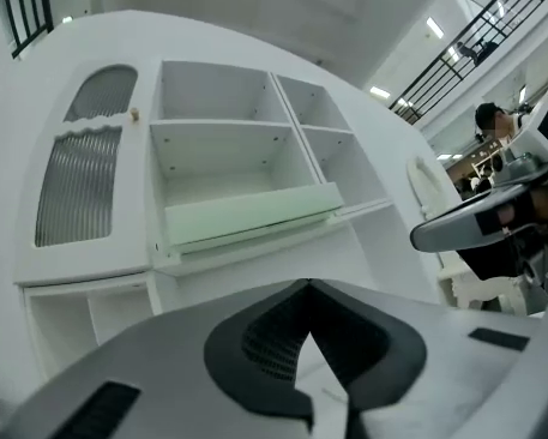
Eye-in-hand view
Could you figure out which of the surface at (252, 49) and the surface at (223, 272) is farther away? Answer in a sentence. Of the surface at (252, 49) and the surface at (223, 272), the camera is farther from the surface at (252, 49).
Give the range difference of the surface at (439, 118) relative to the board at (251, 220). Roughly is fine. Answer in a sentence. The extra depth of the surface at (439, 118) over the board at (251, 220) is 235 centimeters.
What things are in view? White cabinet, shelves, ribbed glass door, gripper, railing, ceiling lights, person in a cap
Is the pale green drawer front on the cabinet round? No, the pale green front is a long rectangle.
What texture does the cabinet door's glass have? The glass has vertical ribs, like fluted glass.
